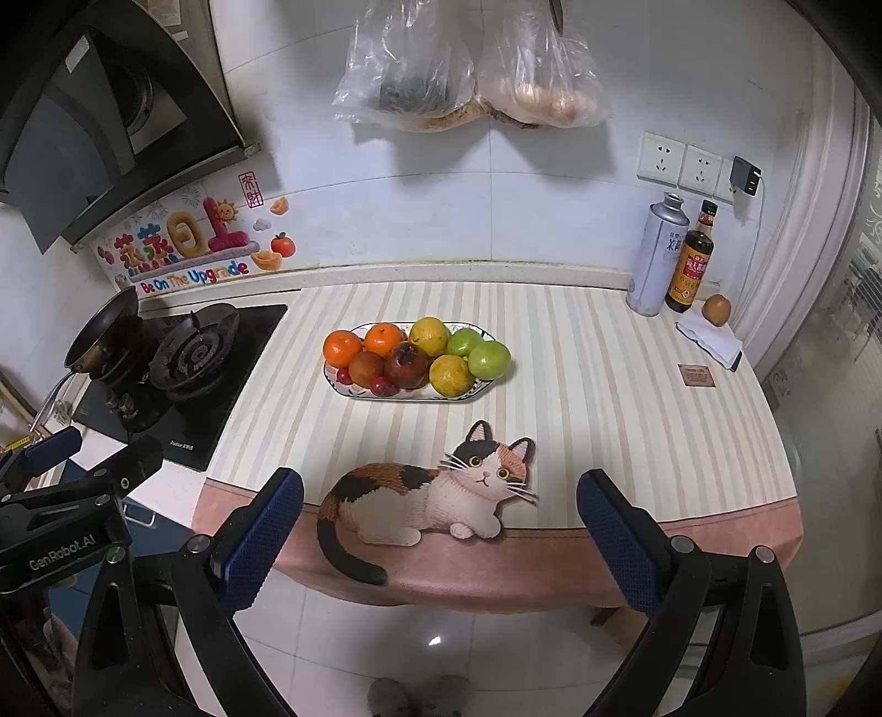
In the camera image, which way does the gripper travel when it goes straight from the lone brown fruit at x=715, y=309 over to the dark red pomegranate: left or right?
left
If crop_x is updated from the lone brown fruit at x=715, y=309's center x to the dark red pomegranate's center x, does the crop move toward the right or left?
left
